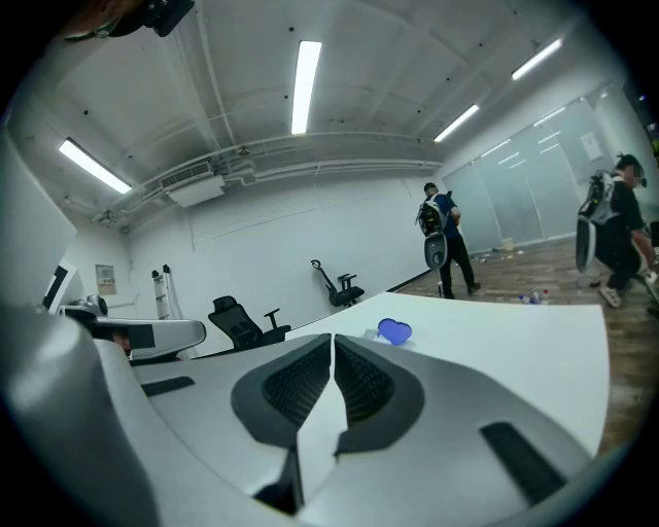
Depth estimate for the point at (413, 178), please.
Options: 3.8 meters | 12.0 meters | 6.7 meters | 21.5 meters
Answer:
3.8 meters
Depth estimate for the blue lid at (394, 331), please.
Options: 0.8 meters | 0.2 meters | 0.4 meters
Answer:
0.4 meters
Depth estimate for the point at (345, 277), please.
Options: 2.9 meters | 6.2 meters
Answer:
2.9 meters
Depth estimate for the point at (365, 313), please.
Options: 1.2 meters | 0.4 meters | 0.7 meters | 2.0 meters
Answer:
0.7 meters
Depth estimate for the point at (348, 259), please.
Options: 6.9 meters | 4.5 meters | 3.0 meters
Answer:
3.0 meters
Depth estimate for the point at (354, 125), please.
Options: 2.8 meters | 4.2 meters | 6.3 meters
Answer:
2.8 meters
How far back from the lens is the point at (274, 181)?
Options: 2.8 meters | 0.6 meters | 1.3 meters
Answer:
2.8 meters
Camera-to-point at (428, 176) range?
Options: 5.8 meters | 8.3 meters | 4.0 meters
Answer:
4.0 meters
